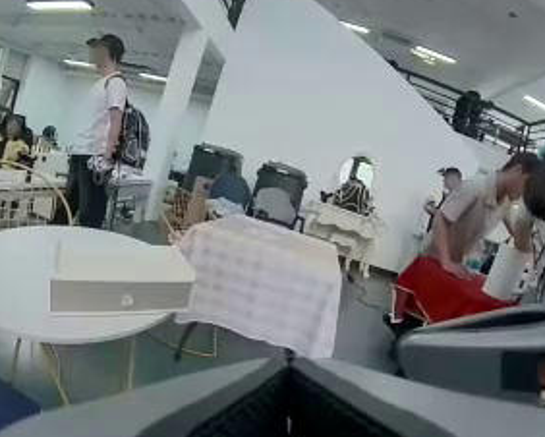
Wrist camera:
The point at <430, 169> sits 3767 mm from the camera.
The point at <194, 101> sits 6068 mm from the camera.
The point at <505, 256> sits 1020 mm from the camera.
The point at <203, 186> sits 3159 mm from the camera.
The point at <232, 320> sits 1156 mm from the camera.
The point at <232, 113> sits 3936 mm from the camera.
